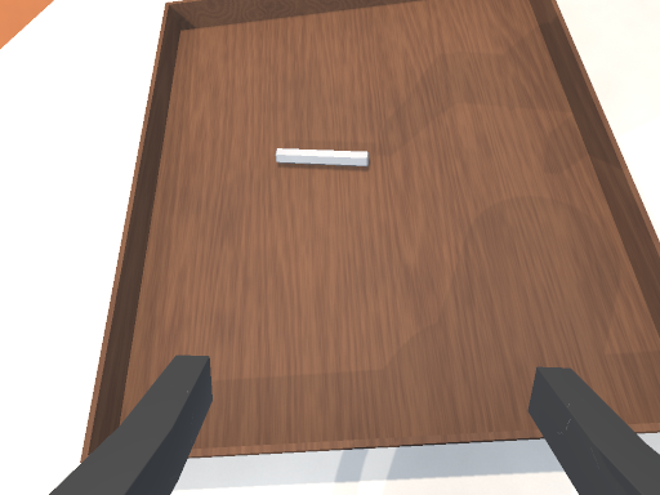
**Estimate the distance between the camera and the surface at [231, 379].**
The distance between the lens and the surface at [231, 379] is 8.2 inches.

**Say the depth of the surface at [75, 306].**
The camera is separated from the surface at [75, 306] by 9.3 inches.

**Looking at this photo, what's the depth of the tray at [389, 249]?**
Measured from the camera, the tray at [389, 249] is 9.0 inches away.

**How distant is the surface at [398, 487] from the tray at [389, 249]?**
The tray at [389, 249] and the surface at [398, 487] sit about 4.3 inches from each other.

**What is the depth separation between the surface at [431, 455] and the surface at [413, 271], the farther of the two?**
With the surface at [431, 455] set to zero depth, the surface at [413, 271] sits at 1.4 inches.

